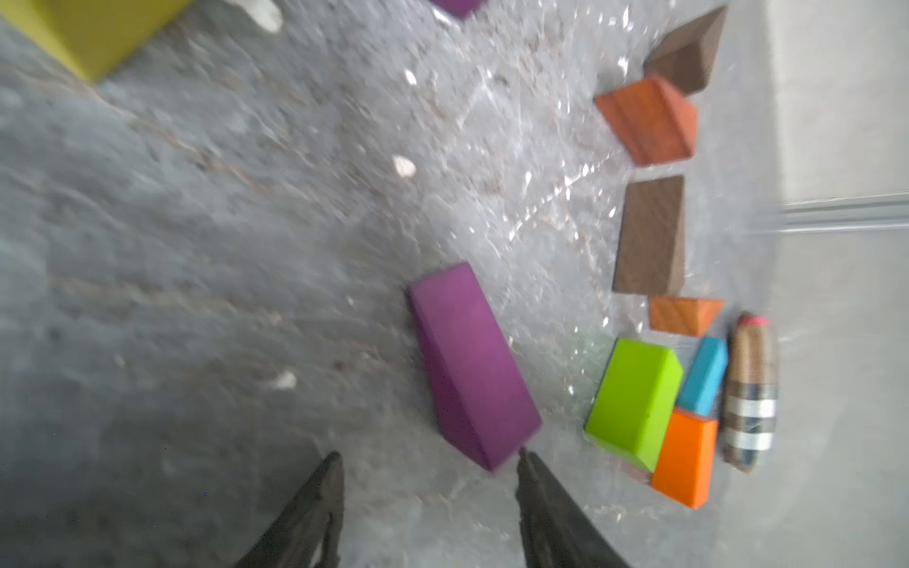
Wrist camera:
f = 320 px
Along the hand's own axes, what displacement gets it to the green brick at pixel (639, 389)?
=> 11.4 centimetres to the right, 4.3 centimetres down, 7.6 centimetres forward
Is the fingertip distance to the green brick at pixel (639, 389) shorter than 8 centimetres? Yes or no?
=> no
